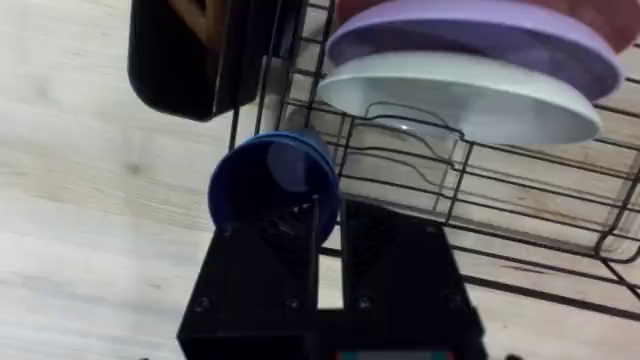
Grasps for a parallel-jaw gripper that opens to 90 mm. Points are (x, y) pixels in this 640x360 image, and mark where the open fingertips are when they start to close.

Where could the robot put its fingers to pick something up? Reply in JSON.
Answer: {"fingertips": [[419, 142], [500, 35]]}

